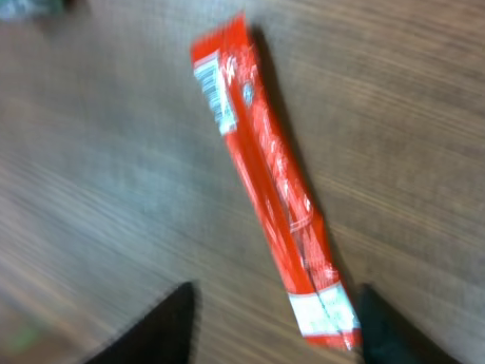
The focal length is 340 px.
Give me the fingertip distance to the white printed label at pixel (325, 312).
Answer: About 3.0 in from the white printed label at pixel (325, 312).
The green pack sits on which side of the fingers, left or right?
Answer: Left, that's it.
how much further forward from the jaw tips to the green pack
Answer: That'd be 4.1 in.
Give the vertical distance between the gripper's pointing direction and the green pack in the hand-mounted camera view.
Answer: Shift 3.1 in up to line up.
